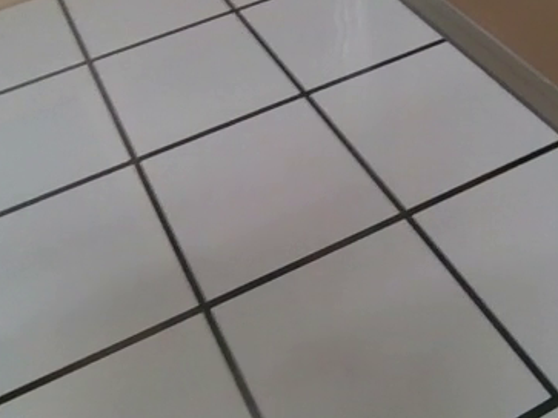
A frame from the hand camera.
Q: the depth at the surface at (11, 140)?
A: 33.7 centimetres.
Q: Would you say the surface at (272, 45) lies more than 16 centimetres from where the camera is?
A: Yes.
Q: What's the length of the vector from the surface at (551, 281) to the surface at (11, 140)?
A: 28.3 centimetres.
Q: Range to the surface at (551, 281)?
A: 24.8 centimetres.
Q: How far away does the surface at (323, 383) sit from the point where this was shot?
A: 22.9 centimetres.
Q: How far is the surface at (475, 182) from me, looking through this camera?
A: 28.7 centimetres.
